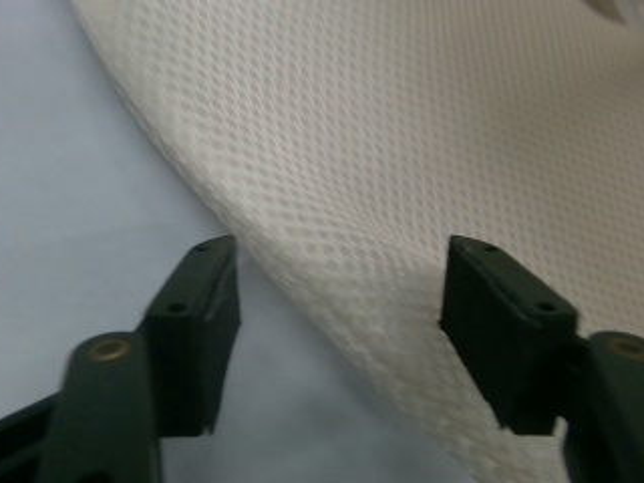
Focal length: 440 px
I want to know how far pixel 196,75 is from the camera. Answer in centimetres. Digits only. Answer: 10.1
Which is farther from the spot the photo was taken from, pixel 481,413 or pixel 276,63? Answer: pixel 276,63
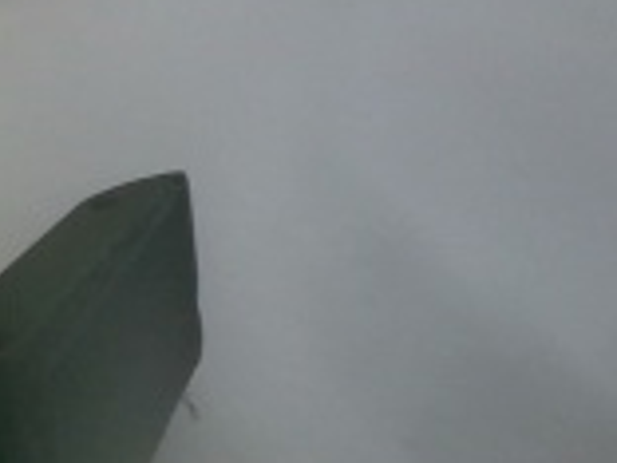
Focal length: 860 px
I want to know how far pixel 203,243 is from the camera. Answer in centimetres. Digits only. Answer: 15.7
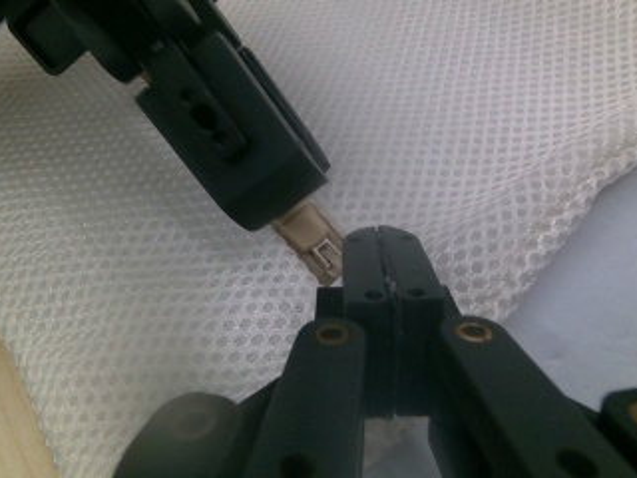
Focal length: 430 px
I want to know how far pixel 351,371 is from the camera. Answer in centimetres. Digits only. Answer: 6.0
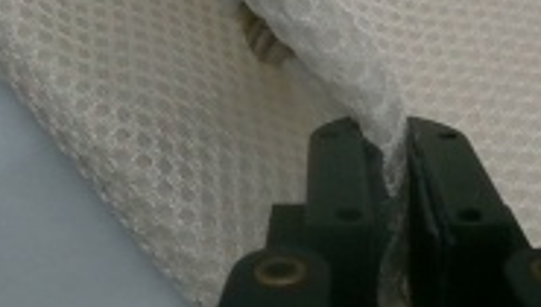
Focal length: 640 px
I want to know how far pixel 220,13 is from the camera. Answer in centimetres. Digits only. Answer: 14.0
